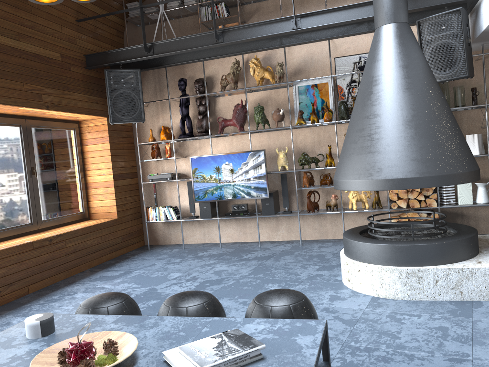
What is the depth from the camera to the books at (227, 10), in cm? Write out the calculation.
Edges: (224, 2), (228, 16)
Actual size parallel to the image plane ≈ 20.3 cm
Size in the image = √((228 − 224)² + (16 − 2)²) = 15 px
Focal length ≈ 420 px
Distance = focal length × actual size / size in the image = 420 × 20.3 / 15 = 568.4 cm
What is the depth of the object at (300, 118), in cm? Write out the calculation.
Edges: (300, 109), (300, 125)
Actual size parallel to the image plane ≈ 20.1 cm
Size in the image = 125 − 109 = 16 px
Distance = focal length × actual size / size in the image = 420 × 20.1 / 16 = 527.6 cm
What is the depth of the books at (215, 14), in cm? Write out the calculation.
Edges: (212, 3), (215, 25)
Actual size parallel to the image plane ≈ 30.2 cm
Size in the image = √((215 − 212)² + (25 − 3)²) = 22 px
Distance = focal length × actual size / size in the image = 420 × 30.2 / 22 = 576.5 cm
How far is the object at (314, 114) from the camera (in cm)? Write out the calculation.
Edges: (312, 103), (315, 123)
Actual size parallel to the image plane ≈ 26.5 cm
Size in the image = √((315 − 312)² + (123 − 103)²) = 20 px
Distance = focal length × actual size / size in the image = 420 × 26.5 / 20 = 556.5 cm
